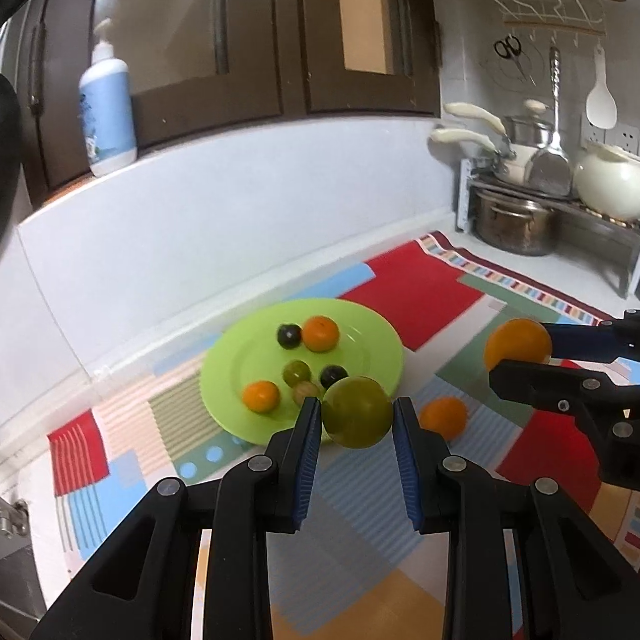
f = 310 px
1. Does the green round fruit near (355, 409) measure wider than 1 centimetre across?
Yes.
2. Which is closest to the camera between the green plate and the green round fruit near (355, 409)?
The green round fruit.
